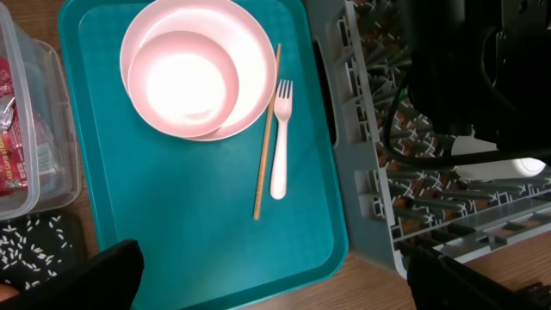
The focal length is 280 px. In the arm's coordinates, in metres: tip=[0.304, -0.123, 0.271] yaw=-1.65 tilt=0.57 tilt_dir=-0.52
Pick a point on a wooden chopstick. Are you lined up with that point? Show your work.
Wooden chopstick: pixel (278, 52)
Where the gripper would land: (218, 193)
Error right in the picture ≈ 0.077 m
Error up in the picture ≈ 0.194 m
Picture right, in the arm's axes = (cos(yaw), sin(yaw)) = (cos(-1.65), sin(-1.65)) = (-0.079, -0.997)
Picture up, in the arm's axes = (-sin(yaw), cos(yaw)) = (0.997, -0.079)
Move = error right × picture right + error up × picture up = 0.077 × (-0.079, -0.997) + 0.194 × (0.997, -0.079) = (0.187, -0.092) m
Goal = tip + move = (0.304, -0.123) + (0.187, -0.092) = (0.491, -0.215) m
Length of the move = √(0.187² + (-0.092)²) = 0.208 m
Lined up (within 0.02 m)? 0.208 ≥ 0.02, so no
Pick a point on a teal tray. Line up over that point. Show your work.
Teal tray: pixel (173, 185)
Where the gripper would land: (218, 193)
Error right in the picture ≈ -0.056 m
Error up in the picture ≈ 0.011 m
Picture right, in the arm's axes = (cos(yaw), sin(yaw)) = (cos(-1.65), sin(-1.65)) = (-0.079, -0.997)
Picture up, in the arm's axes = (-sin(yaw), cos(yaw)) = (0.997, -0.079)
Move = error right × picture right + error up × picture up = -0.056 × (-0.079, -0.997) + 0.011 × (0.997, -0.079) = (0.015, 0.055) m
Goal = tip + move = (0.304, -0.123) + (0.015, 0.055) = (0.319, -0.068) m
Length of the move = √(0.015² + 0.055²) = 0.057 m
Lined up already (within 0.02 m)? 0.057 ≥ 0.02, so no
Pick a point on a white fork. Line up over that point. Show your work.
White fork: pixel (284, 100)
Where the gripper would land: (218, 193)
Error right in the picture ≈ 0.084 m
Error up in the picture ≈ 0.126 m
Picture right, in the arm's axes = (cos(yaw), sin(yaw)) = (cos(-1.65), sin(-1.65)) = (-0.079, -0.997)
Picture up, in the arm's axes = (-sin(yaw), cos(yaw)) = (0.997, -0.079)
Move = error right × picture right + error up × picture up = 0.084 × (-0.079, -0.997) + 0.126 × (0.997, -0.079) = (0.119, -0.094) m
Goal = tip + move = (0.304, -0.123) + (0.119, -0.094) = (0.423, -0.217) m
Length of the move = √(0.119² + (-0.094)²) = 0.152 m
Lined up already (within 0.02 m)? 0.152 ≥ 0.02, so no
